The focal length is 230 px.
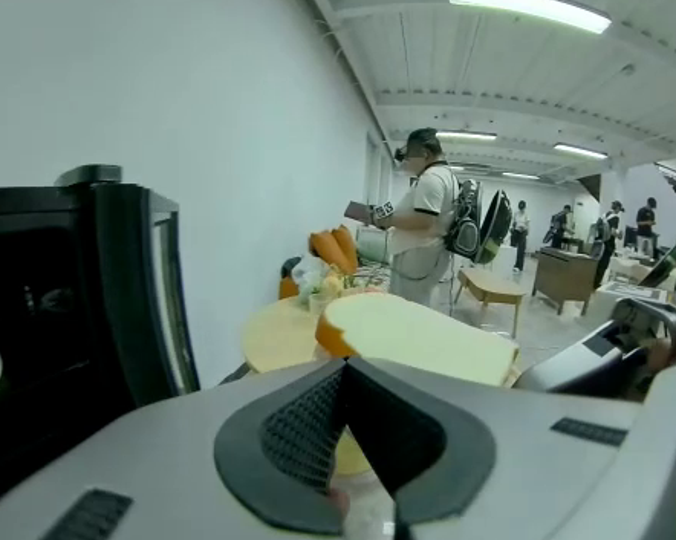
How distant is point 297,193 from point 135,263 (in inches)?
65.61

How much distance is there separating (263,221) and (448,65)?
9.538ft

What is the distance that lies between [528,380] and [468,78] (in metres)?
3.67

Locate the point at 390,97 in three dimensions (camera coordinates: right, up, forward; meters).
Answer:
(0.821, 2.671, 2.954)

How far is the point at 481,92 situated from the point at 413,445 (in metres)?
4.09

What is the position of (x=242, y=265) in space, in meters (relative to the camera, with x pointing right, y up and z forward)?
(-0.541, 0.021, 1.254)

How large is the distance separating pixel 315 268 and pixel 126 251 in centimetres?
155.7

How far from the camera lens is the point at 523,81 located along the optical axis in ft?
6.23

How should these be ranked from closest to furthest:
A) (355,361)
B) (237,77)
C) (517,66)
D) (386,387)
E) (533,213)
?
(386,387), (355,361), (237,77), (517,66), (533,213)

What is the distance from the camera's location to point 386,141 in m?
4.20

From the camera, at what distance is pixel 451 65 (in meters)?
2.00

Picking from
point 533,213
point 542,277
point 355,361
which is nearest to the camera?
point 355,361

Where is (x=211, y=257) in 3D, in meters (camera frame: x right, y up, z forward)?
(-0.607, 0.051, 1.030)

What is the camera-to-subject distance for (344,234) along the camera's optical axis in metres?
2.38

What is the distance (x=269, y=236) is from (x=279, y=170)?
447 millimetres

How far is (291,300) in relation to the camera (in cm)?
82.1

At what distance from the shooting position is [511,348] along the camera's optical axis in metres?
0.14

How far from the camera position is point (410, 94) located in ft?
9.34

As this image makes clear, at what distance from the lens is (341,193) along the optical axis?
2683mm

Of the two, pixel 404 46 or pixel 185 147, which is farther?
pixel 404 46

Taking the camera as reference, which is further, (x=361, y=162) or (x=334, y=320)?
(x=361, y=162)

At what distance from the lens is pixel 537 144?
3.32 m

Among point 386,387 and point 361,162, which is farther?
point 361,162
